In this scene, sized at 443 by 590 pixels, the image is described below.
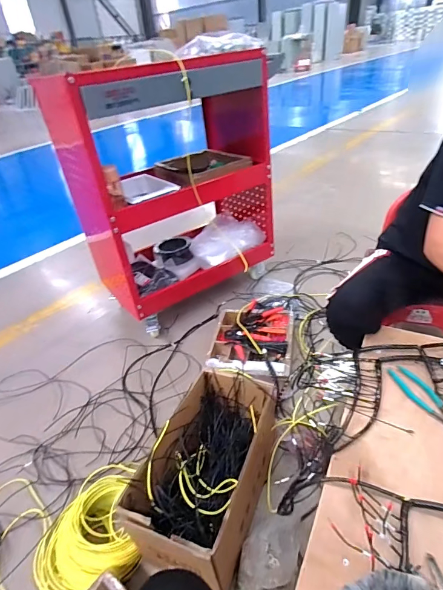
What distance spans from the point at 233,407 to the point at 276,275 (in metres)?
0.859

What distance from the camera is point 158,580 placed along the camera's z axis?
43.3 cm

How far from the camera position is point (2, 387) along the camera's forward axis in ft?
4.257

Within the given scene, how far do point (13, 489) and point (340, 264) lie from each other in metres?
1.551

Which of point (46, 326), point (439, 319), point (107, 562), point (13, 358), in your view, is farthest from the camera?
point (46, 326)

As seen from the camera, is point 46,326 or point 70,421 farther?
point 46,326

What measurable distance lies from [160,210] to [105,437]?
0.765 m

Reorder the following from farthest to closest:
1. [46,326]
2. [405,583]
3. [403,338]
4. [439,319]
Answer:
[46,326] > [439,319] > [403,338] > [405,583]

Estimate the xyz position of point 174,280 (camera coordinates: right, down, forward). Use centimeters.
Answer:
(-18.8, -5.9, 144.7)

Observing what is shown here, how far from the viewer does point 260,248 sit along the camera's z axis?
1.593 metres

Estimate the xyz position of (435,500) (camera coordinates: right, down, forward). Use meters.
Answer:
(0.351, 0.338, 0.594)

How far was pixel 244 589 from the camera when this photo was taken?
755 mm

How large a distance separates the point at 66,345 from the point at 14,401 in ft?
1.055

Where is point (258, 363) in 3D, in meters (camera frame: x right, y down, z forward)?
(0.118, 0.215, 1.145)

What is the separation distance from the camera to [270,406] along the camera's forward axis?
0.873 m

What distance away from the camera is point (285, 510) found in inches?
28.20

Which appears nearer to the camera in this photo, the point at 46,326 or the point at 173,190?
the point at 173,190

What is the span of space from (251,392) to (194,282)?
0.670m

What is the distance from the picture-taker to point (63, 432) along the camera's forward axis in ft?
3.661

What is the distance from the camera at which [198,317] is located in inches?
61.39

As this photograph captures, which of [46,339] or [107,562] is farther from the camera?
[46,339]

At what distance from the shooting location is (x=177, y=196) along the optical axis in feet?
4.186

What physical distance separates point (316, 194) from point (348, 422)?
224.5cm
